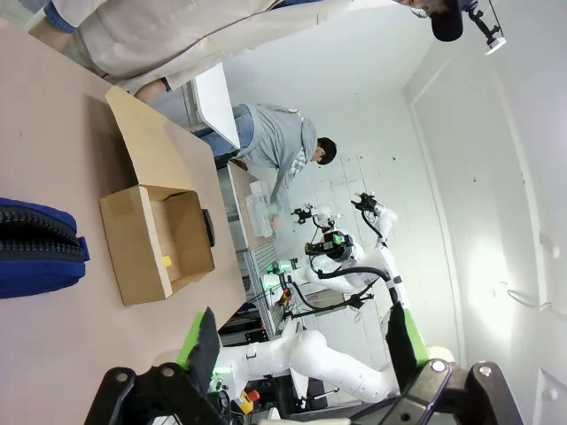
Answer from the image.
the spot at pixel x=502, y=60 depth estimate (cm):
155
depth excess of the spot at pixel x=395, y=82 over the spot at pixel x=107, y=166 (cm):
256
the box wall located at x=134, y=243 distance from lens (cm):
47
